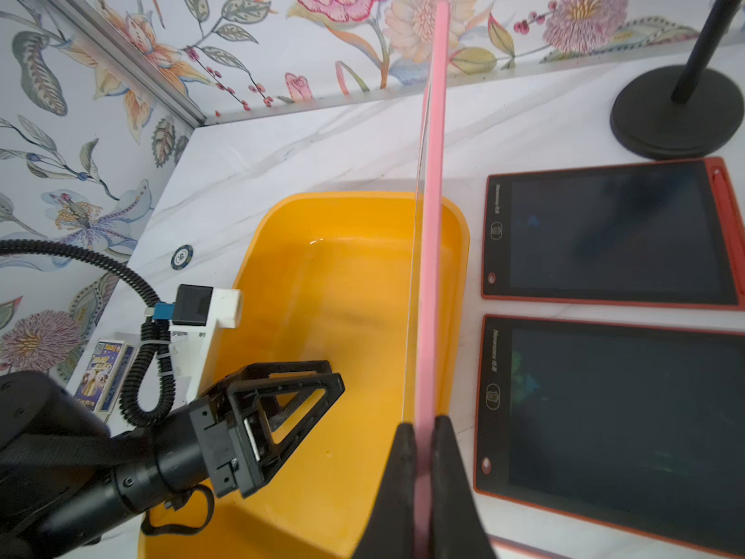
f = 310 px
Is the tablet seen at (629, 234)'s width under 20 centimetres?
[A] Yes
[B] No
A
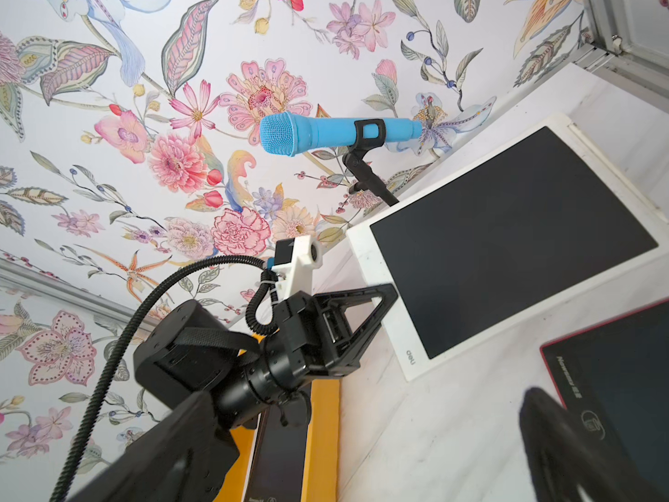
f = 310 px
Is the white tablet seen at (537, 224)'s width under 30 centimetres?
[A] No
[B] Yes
B
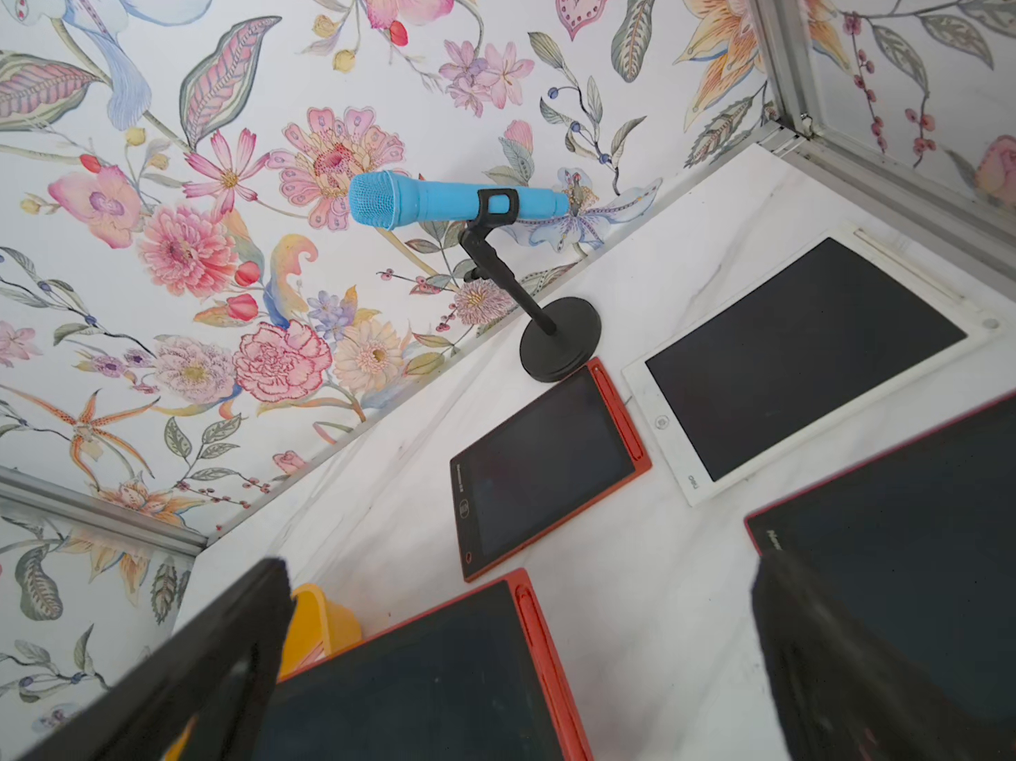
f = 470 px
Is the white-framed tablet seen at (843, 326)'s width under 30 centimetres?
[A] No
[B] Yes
B
